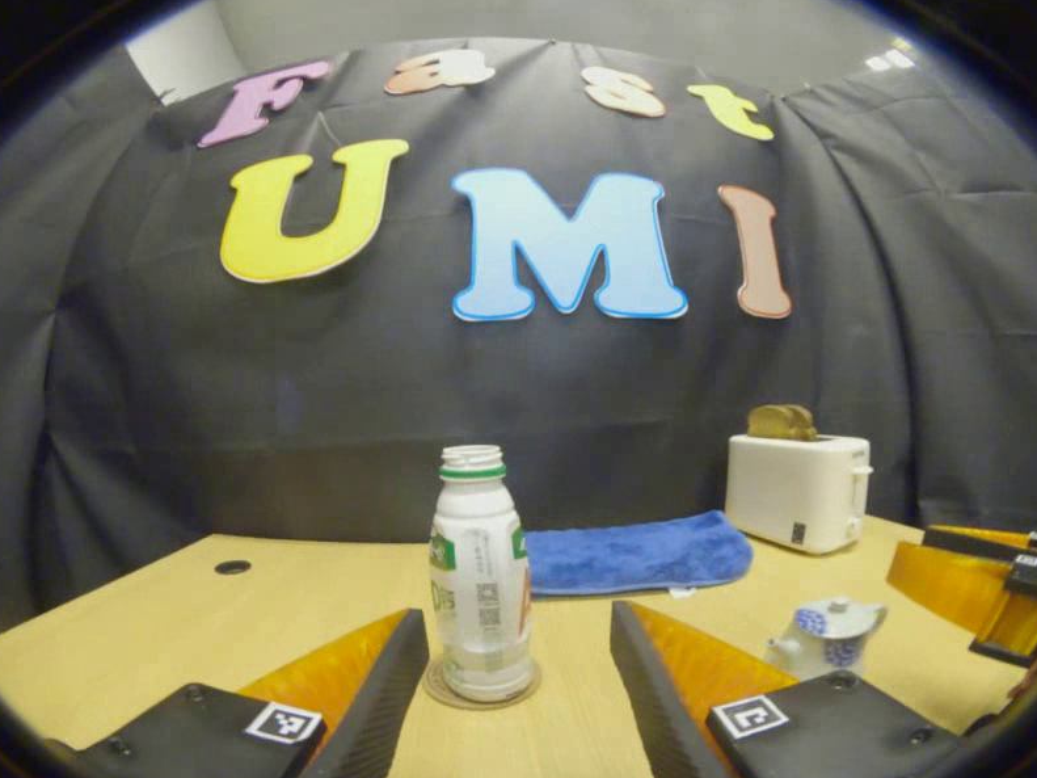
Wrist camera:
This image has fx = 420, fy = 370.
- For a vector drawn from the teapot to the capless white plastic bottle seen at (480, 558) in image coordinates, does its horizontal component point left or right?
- Left
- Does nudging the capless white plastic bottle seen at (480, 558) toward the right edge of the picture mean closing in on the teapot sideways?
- Yes
